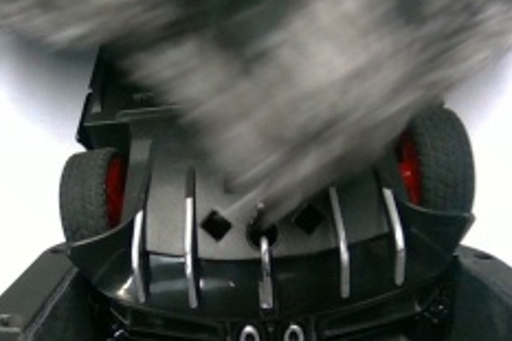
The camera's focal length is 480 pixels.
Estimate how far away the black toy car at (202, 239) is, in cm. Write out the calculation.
Physical span ≈ 6.2 cm
Endpoints: (62, 219), (445, 274)
Span in pixels = sqrt((445 - 62)^2 + (274 - 219)^2) = 387 px
Distance from the camera = focal length * physical span / span in pixels = 480 * 6.2 / 387 = 7.7 cm
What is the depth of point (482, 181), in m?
0.13
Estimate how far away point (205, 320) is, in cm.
7.3
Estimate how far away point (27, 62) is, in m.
0.15
